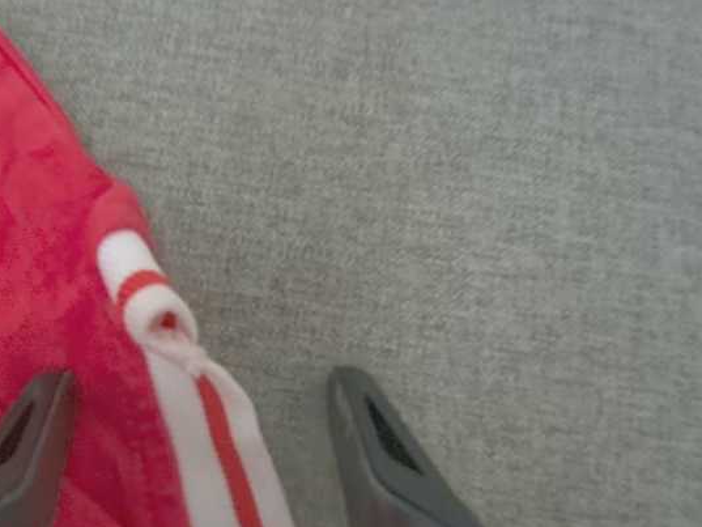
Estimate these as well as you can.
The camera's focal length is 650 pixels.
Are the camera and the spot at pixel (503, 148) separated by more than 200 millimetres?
no
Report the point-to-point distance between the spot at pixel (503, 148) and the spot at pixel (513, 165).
3 millimetres
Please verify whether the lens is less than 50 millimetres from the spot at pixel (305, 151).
no
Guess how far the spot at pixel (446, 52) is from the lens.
124 millimetres
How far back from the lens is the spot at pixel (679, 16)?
133 millimetres
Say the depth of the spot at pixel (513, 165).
118 millimetres
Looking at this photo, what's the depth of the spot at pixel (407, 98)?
120 millimetres
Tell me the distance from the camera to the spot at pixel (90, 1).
118 millimetres
